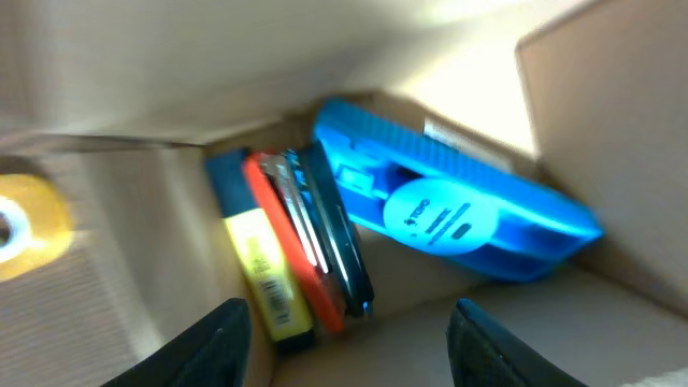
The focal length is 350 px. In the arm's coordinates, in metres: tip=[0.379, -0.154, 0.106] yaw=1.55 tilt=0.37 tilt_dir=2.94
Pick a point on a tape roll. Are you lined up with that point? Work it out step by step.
Tape roll: pixel (37, 231)
Spot straight below the gripper: (333, 249)
Gap right in the picture: about -0.153 m
Gap up in the picture: about 0.004 m
Picture right, in the arm's axes = (cos(yaw), sin(yaw)) = (cos(1.55), sin(1.55)) = (0.021, 1.000)
Picture up, in the arm's axes = (-sin(yaw), cos(yaw)) = (-1.000, 0.021)
Move = gap right * picture right + gap up * picture up = -0.153 * (0.021, 1.000) + 0.004 * (-1.000, 0.021) = (-0.007, -0.153) m
Target = tip + move = (0.379, -0.154) + (-0.007, -0.153) = (0.372, -0.307) m
Length of the move = sqrt((-0.007)^2 + (-0.153)^2) = 0.153 m
Lined up (within 0.02 m)? 0.153 >= 0.02, so no
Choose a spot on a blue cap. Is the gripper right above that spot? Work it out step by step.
Blue cap: pixel (232, 192)
Spot straight below the gripper: (333, 249)
Gap right in the picture: about -0.051 m
Gap up in the picture: about 0.025 m
Picture right, in the arm's axes = (cos(yaw), sin(yaw)) = (cos(1.55), sin(1.55)) = (0.021, 1.000)
Picture up, in the arm's axes = (-sin(yaw), cos(yaw)) = (-1.000, 0.021)
Move = gap right * picture right + gap up * picture up = -0.051 * (0.021, 1.000) + 0.025 * (-1.000, 0.021) = (-0.026, -0.050) m
Target = tip + move = (0.379, -0.154) + (-0.026, -0.050) = (0.353, -0.204) m
Length of the move = sqrt((-0.026)^2 + (-0.050)^2) = 0.056 m
Lined up (within 0.02 m)? 0.056 >= 0.02, so no
